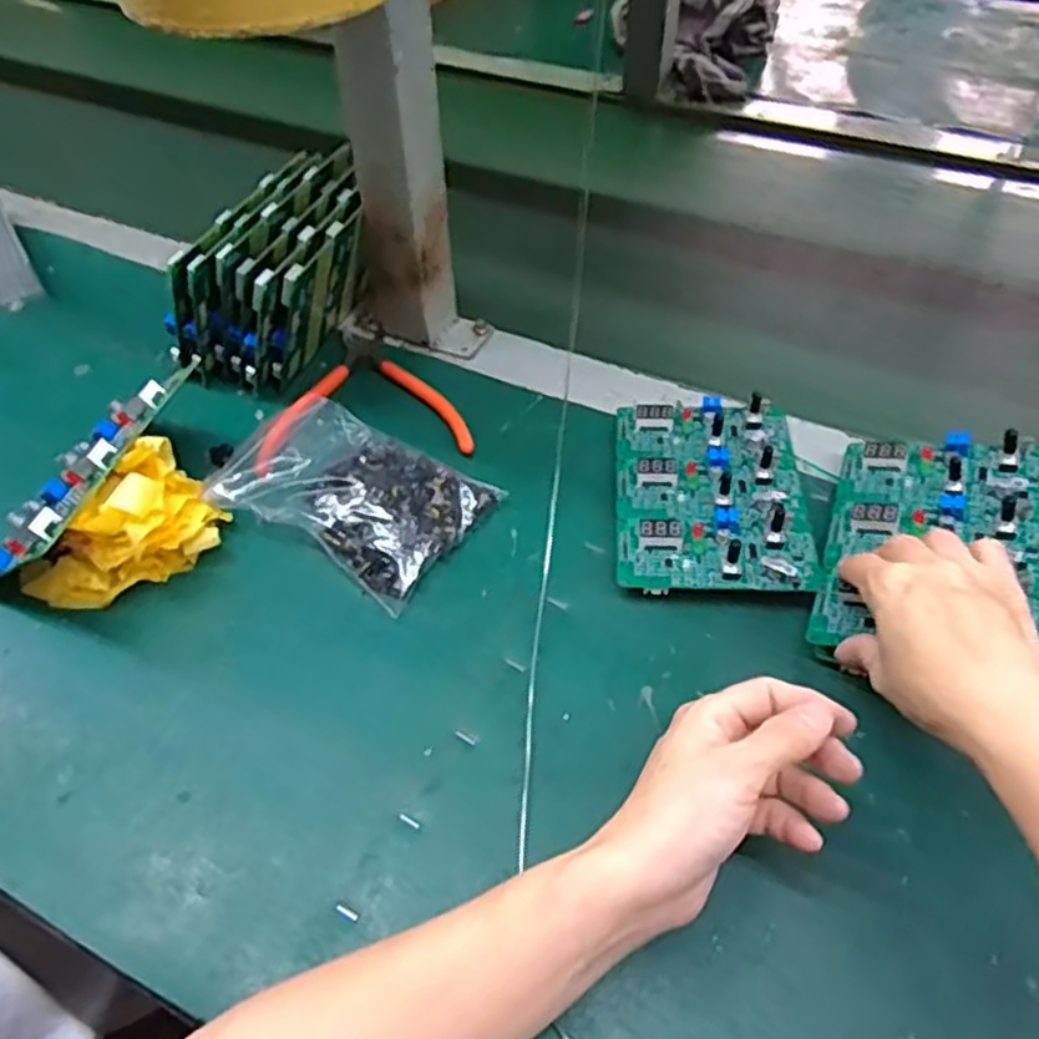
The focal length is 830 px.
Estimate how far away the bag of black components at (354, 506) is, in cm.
48.7
